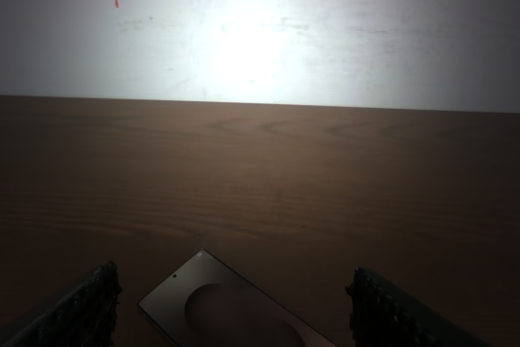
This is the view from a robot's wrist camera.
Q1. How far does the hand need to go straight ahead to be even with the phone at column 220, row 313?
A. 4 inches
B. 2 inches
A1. A

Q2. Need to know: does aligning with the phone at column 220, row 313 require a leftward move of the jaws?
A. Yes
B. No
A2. A

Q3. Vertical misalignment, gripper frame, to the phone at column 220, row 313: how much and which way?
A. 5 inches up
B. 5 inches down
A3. B

